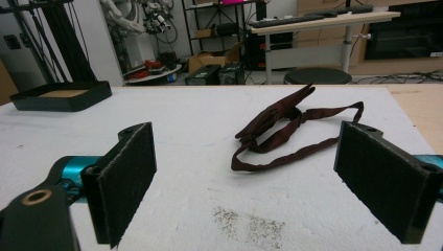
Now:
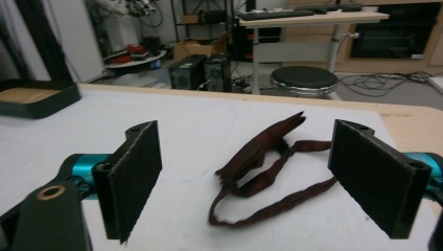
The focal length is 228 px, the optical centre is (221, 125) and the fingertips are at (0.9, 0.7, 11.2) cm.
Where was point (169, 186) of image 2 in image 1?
[196, 149]
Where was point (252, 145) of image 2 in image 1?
[267, 111]
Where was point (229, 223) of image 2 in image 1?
[251, 165]
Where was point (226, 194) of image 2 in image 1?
[246, 146]
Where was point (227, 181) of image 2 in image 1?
[246, 137]
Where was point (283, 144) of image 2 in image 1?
[296, 112]
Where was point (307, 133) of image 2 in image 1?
[317, 104]
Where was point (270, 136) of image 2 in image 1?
[283, 105]
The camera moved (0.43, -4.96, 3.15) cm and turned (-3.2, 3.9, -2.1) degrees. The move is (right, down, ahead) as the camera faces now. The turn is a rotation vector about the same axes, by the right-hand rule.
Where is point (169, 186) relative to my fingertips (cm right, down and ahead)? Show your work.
Same point in image 1: (196, 149)
Lens distortion: small
Without the rotation = (196, 149) rotated by (3.2, -3.9, 2.1) degrees = (180, 135)
Parallax in y = 135 - 186 = -51 px
Pixels from centre = 135 - 125 = 10 px
Depth = (focal length * move down - pixels from centre * move ahead) / parallax = (228 * (-4.96) - 10 * 3.15) / (-51) = (-1130.88 - 31.5) / (-51) = -1162.38 / (-51) = 22.8 cm
Right of the camera = (x - centre x) * depth / focal length = (169 - 221) * 22.8 / 228 = -5.2 cm
Down from the camera = (y - centre y) * depth / focal length = (186 - 125) * 22.8 / 228 = 6.1 cm
Offset = (right, down, depth) - fingertips = (-5.2, 6.1, 22.8) - (0.9, 0.7, 11.2) = (-6.1, 5.4, 11.6) cm
Would the fingertips close on that exact spot? no
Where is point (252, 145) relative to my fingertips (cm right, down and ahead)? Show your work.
Same point in image 1: (267, 111)
Lens distortion: small
Without the rotation = (267, 111) rotated by (3.2, -3.9, 2.1) degrees = (252, 100)
Parallax in y = 100 - 145 = -45 px
Pixels from centre = 100 - 125 = -25 px
Depth = (focal length * move down - pixels from centre * move ahead) / parallax = (228 * (-4.96) - (-25) * 3.15) / (-45) = (-1130.88 - (-78.75)) / (-45) = -1052.13 / (-45) = 23.4 cm
Right of the camera = (x - centre x) * depth / focal length = (252 - 221) * 23.4 / 228 = 3.2 cm
Down from the camera = (y - centre y) * depth / focal length = (145 - 125) * 23.4 / 228 = 2.1 cm
Offset = (right, down, depth) - fingertips = (3.2, 2.1, 23.4) - (0.9, 0.7, 11.2) = (2.3, 1.4, 12.2) cm
Would the fingertips close on that exact spot? no
